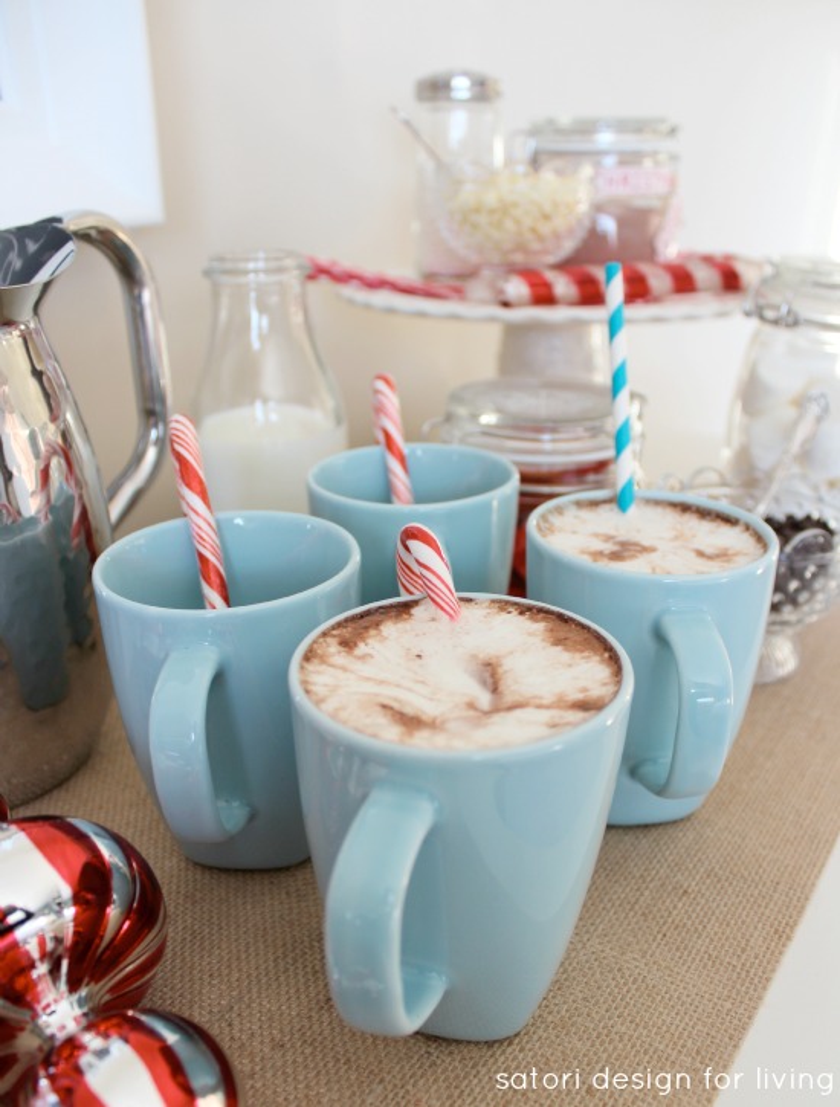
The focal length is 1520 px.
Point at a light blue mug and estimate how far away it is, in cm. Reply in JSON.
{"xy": [451, 863], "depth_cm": 45.8}
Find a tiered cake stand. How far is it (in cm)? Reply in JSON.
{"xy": [552, 327], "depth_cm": 83.3}
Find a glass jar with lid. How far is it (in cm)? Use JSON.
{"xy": [539, 438], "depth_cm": 69.4}
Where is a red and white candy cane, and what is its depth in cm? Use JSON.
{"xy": [199, 510], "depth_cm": 56.5}
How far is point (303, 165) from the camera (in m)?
0.867
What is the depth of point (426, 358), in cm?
102.6
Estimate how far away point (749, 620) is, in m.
0.550
